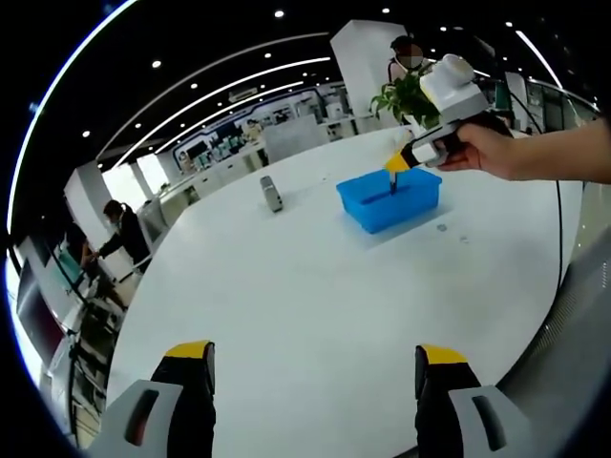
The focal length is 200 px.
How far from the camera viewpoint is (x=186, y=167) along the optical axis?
161.10 inches

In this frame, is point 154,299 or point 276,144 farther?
point 276,144

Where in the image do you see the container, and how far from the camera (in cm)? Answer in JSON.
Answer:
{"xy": [390, 200], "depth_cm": 28.6}

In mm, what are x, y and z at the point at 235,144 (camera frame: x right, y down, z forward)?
(-2093, -2656, 4365)

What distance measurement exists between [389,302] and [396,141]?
792 millimetres

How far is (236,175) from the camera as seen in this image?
2.394m

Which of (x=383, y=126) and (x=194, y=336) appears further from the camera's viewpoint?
(x=383, y=126)

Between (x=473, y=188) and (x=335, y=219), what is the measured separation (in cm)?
32.0

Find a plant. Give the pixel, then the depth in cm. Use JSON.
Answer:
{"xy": [406, 95], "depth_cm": 48.6}

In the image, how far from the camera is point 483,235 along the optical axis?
9.17 inches

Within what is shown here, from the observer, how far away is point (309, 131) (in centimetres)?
157.8

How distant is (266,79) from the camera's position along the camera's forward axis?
12.622 feet

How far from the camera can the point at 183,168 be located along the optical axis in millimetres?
4091

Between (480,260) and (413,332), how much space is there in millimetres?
143

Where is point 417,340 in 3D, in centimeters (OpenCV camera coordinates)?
(10.0, 9.2, 16.8)

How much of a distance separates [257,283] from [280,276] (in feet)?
0.131

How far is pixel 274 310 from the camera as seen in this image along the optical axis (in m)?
0.254

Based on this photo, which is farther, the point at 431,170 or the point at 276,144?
the point at 276,144

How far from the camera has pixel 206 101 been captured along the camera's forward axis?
3.704 m
